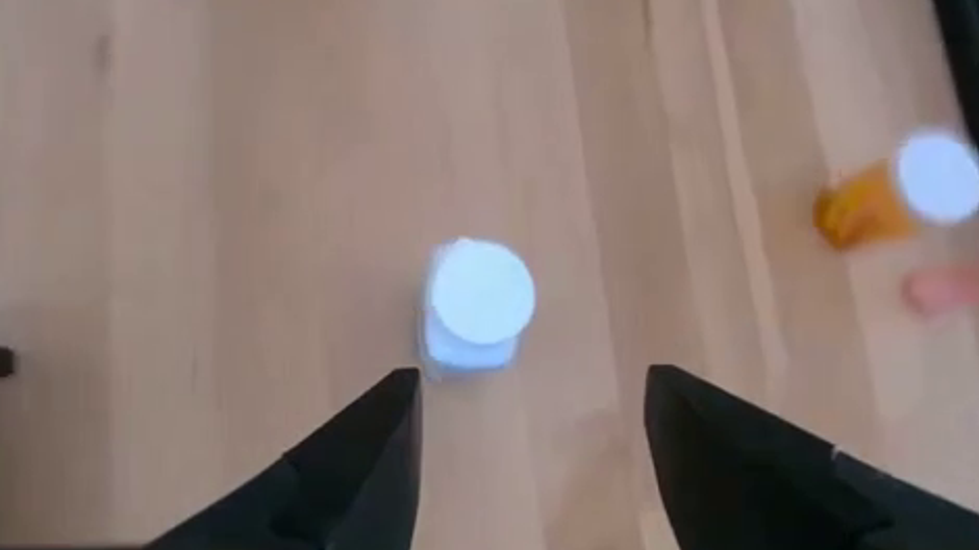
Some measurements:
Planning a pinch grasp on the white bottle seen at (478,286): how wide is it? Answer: roughly 42 mm
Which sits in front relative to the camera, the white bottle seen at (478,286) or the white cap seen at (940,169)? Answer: the white bottle
